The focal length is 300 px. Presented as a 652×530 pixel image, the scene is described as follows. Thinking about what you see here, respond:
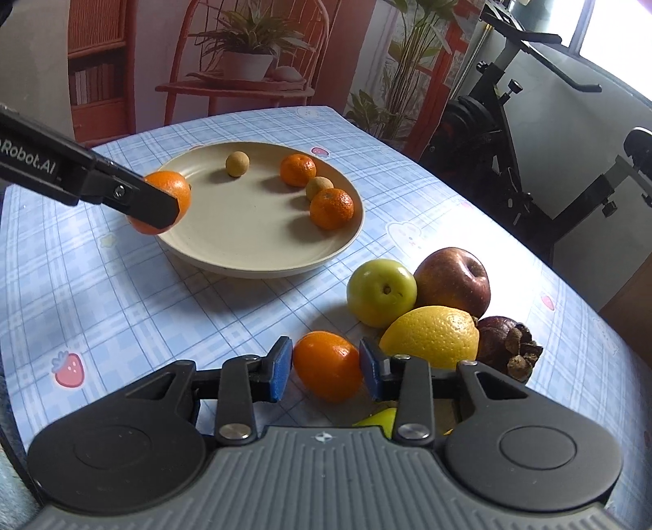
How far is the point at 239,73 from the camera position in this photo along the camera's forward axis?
2.253 feet

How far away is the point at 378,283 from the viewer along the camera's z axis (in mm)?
189

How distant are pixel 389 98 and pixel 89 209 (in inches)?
36.90

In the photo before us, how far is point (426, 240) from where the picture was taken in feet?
1.005

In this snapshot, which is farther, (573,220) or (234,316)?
(573,220)

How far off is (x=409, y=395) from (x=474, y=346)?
10.5cm

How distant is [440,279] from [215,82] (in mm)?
806

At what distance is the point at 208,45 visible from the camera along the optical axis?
0.594m

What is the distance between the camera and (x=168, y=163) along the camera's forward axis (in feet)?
0.830

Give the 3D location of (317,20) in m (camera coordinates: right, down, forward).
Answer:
(-0.019, -0.680, 0.625)

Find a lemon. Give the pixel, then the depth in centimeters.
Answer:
(432, 336), 15.6 centimeters

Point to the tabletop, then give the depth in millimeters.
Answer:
(122, 294), 181 millimeters

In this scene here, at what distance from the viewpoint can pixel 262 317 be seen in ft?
0.653

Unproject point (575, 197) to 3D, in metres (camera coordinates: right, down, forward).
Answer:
(0.966, -0.280, 0.852)

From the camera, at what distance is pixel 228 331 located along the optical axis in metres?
0.186

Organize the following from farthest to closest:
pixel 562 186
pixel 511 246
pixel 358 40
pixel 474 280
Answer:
pixel 562 186 > pixel 358 40 > pixel 511 246 > pixel 474 280

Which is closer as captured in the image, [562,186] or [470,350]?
[470,350]

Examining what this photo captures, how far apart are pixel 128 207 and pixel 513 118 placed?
55.87 inches

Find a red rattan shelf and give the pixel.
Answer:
(240, 84)

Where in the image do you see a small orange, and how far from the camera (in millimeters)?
[328,365], 131 millimeters

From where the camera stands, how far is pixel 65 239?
19.7cm
